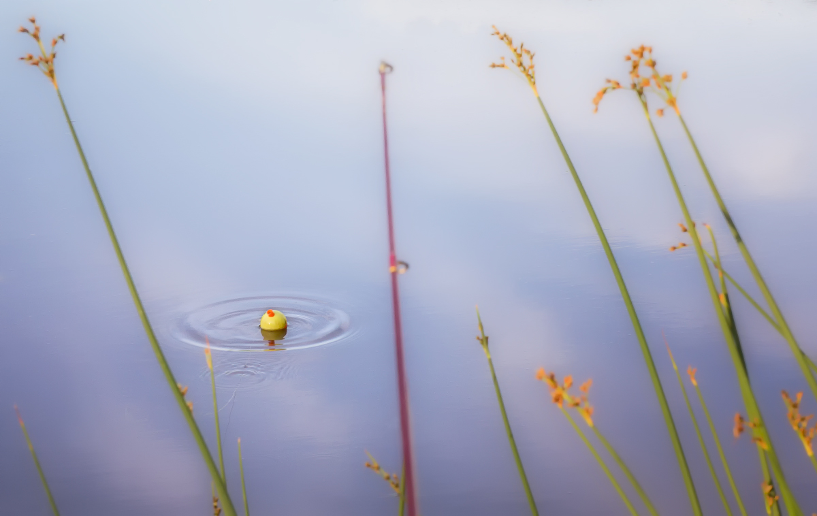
Say the depth of the tall grass stalk @ (x=216, y=408). Answer: 746mm
